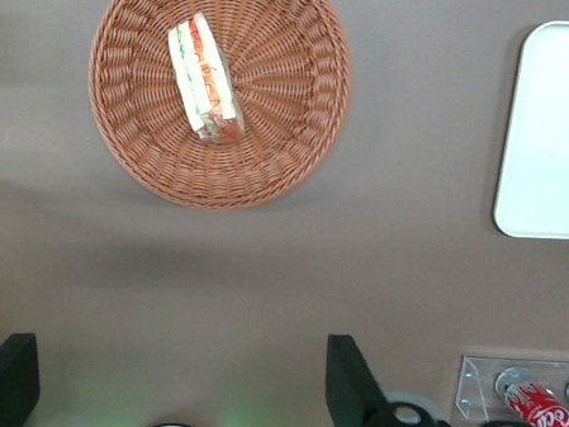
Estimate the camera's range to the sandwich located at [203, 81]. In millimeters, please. I'd estimate 503 mm.
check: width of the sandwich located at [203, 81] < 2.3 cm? no
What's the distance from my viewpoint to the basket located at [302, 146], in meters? Approximately 0.582 m.
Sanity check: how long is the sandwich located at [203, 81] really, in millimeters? 135 mm, roughly.
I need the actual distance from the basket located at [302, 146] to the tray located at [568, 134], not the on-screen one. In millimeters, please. approx 335 mm
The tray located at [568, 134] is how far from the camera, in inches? The camera is 23.8 in from the tray located at [568, 134].
